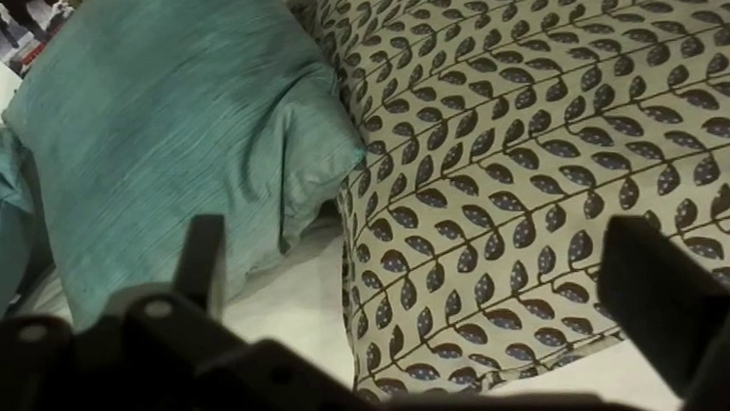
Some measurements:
Seen from the camera, the point at column 405, row 127 lies at a depth of 49.7 centimeters.
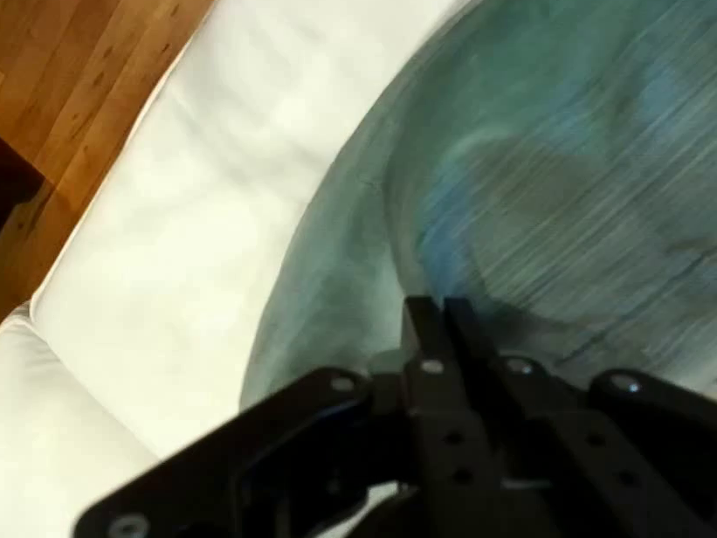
Seen from the camera, the point at column 471, row 438 lies at a depth of 9.8 centimeters.
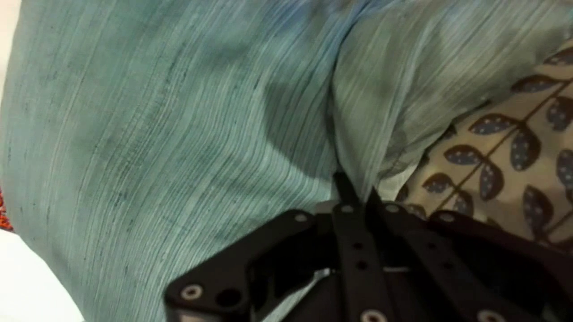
Seen from the camera, the point at column 17, row 239 lies at a depth of 42.4 centimeters.
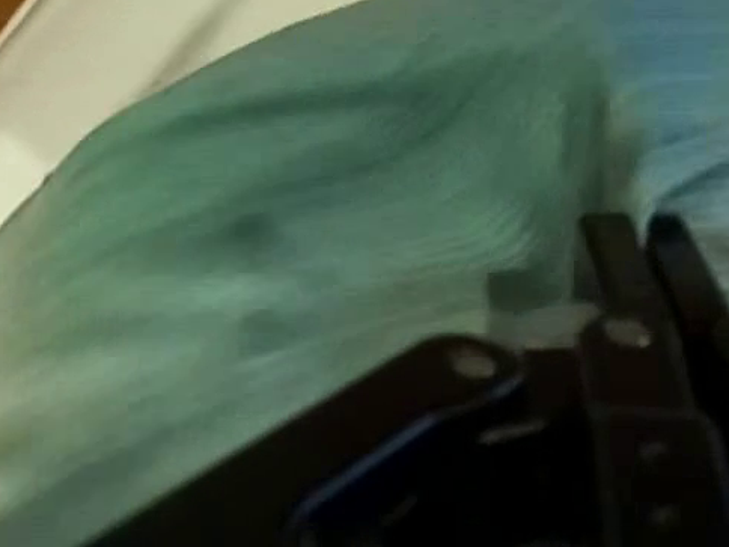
Seen from the camera, the point at column 661, row 354 lies at a depth of 12.4 centimeters.
